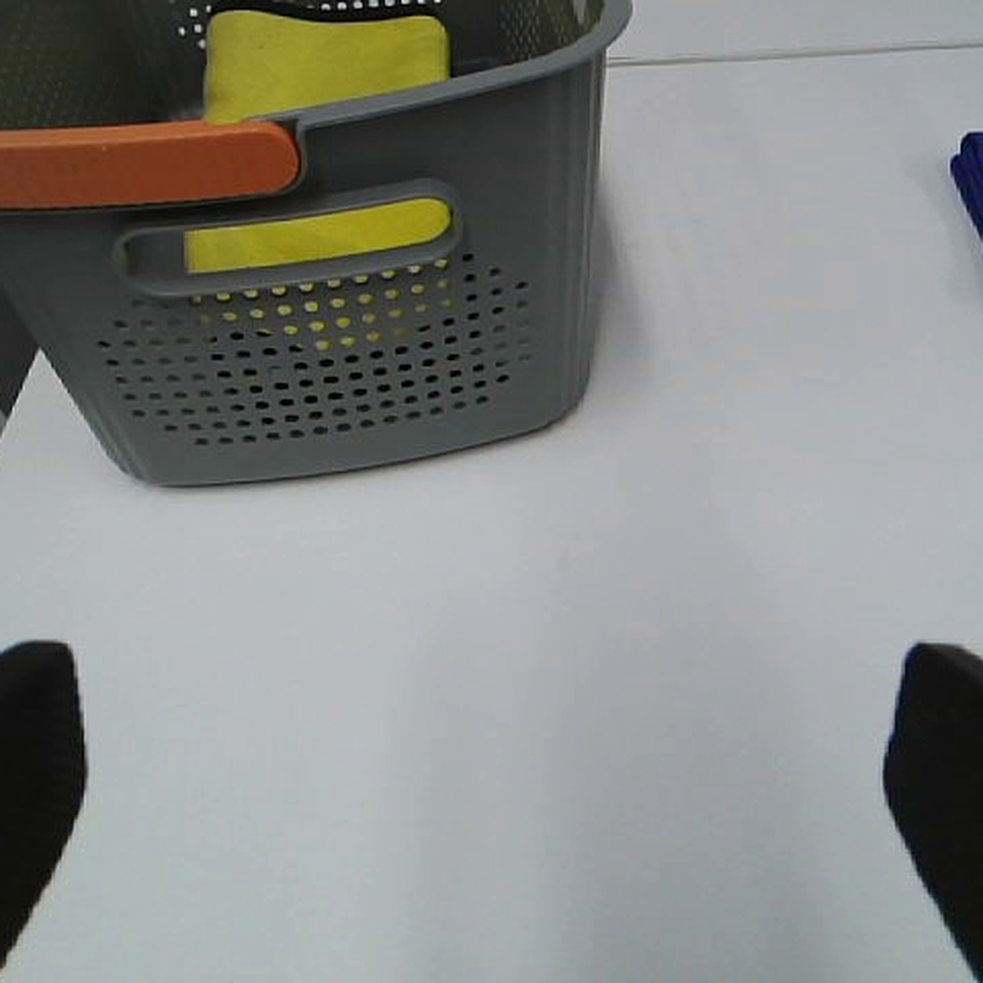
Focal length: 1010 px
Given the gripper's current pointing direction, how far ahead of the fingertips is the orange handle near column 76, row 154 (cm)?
Approximately 22.1 cm.
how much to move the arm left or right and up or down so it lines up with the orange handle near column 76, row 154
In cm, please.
Left: 12.3 cm, up: 4.6 cm.
